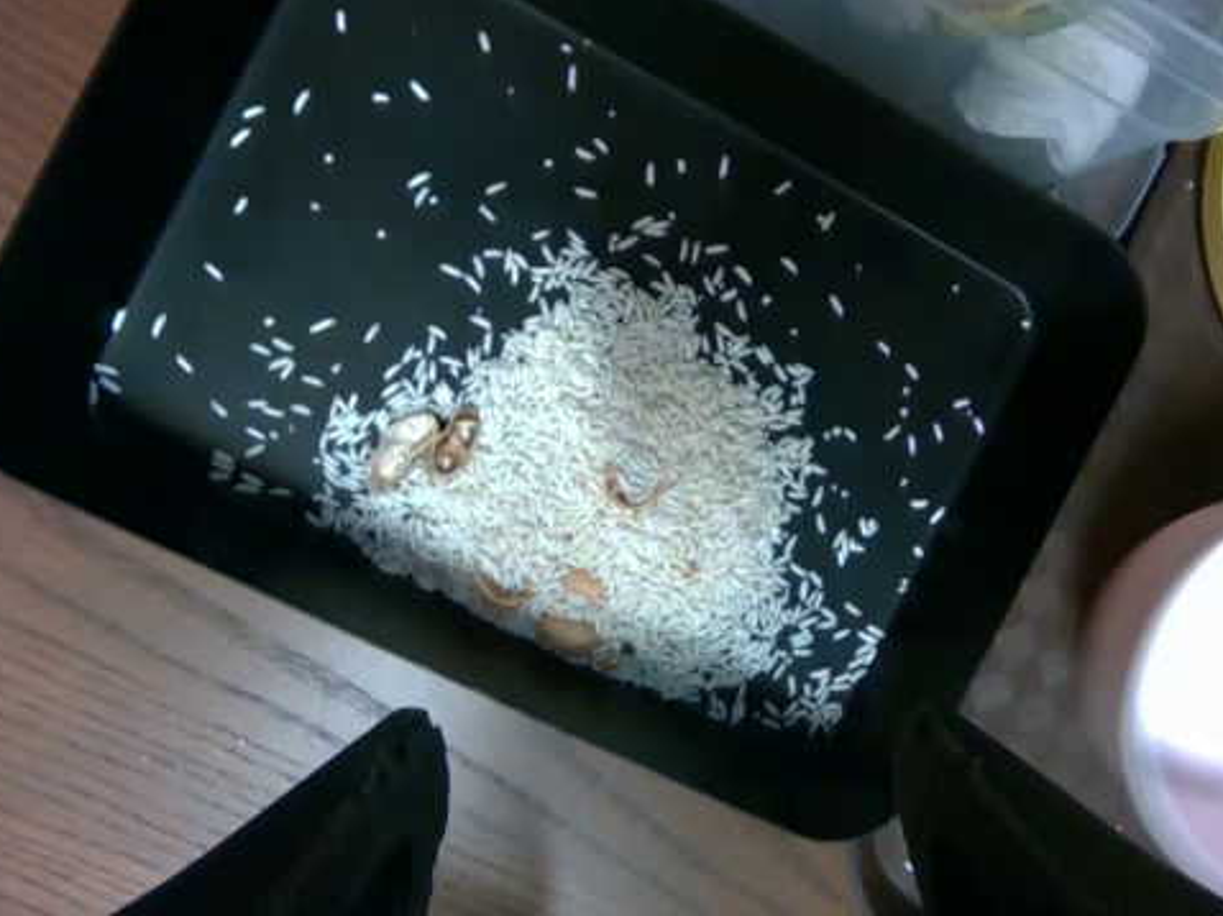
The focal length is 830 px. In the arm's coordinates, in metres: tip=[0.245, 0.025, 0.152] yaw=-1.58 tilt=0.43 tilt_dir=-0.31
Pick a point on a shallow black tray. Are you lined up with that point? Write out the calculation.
Shallow black tray: at (144, 226)
Where the gripper would land: (590, 546)
Gap right in the image: about -0.125 m
Gap up in the image: about 0.091 m
Image right, in the arm's axes = (cos(yaw), sin(yaw)) = (cos(-1.58), sin(-1.58)) = (-0.009, -1.000)
Image up, in the arm's axes = (-sin(yaw), cos(yaw)) = (1.000, -0.009)
Move = gap right * image right + gap up * image up = -0.125 * (-0.009, -1.000) + 0.091 * (1.000, -0.009) = (0.092, 0.124) m
New position = tip + move = (0.245, 0.025) + (0.092, 0.124) = (0.337, 0.149) m
Length of the move = sqrt(0.092^2 + 0.124^2) = 0.154 m
Lined up (within 0.02 m)? 0.154 >= 0.02, so no
